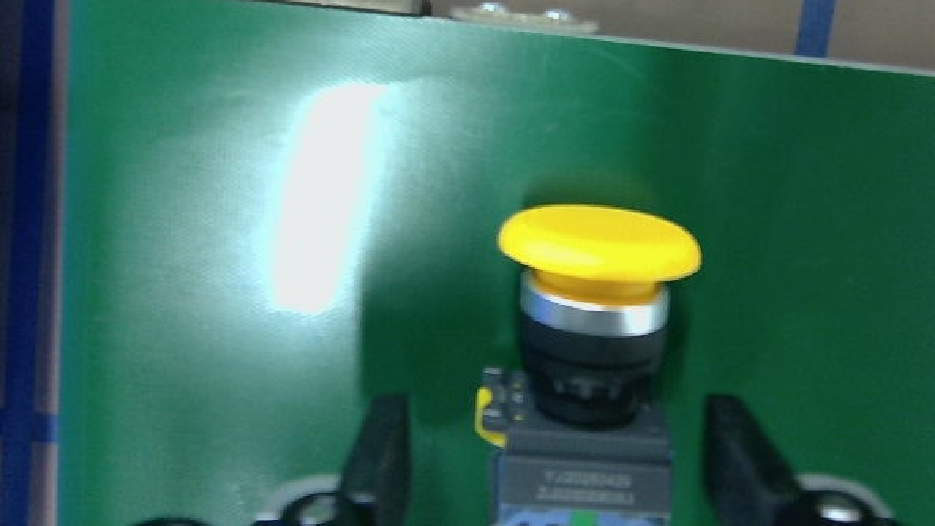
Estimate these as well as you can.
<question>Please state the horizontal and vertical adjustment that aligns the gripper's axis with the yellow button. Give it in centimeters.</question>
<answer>0.5 right, 4.1 up</answer>
